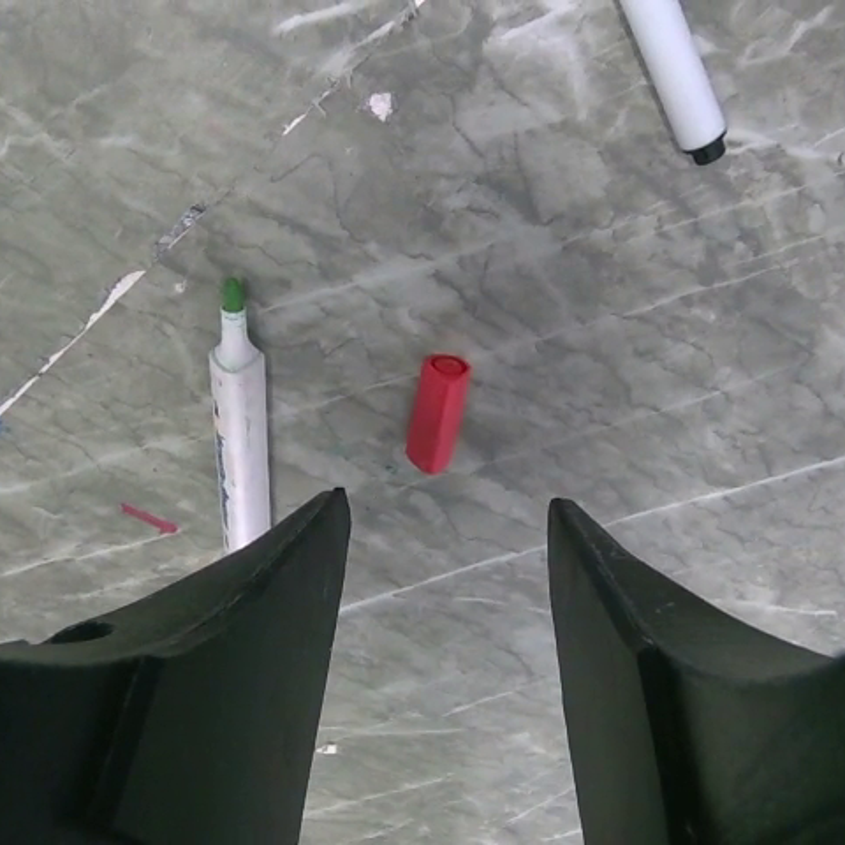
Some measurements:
> Taking error as where the robot ended minus where it should be, in image x increasing rightward: if it should be at the red cap near <437, 414> but ended at the black-tipped pen near <675, 74>, is the error positive or negative?
positive
> If this photo were rotated 90 degrees clockwise, would the green-tipped pen near <235, 432> be above or below the black-tipped pen near <675, 74>?
above
> Turn this photo 90° to the right: does the green-tipped pen near <235, 432> end up above or below the red cap near <437, 414>?
above
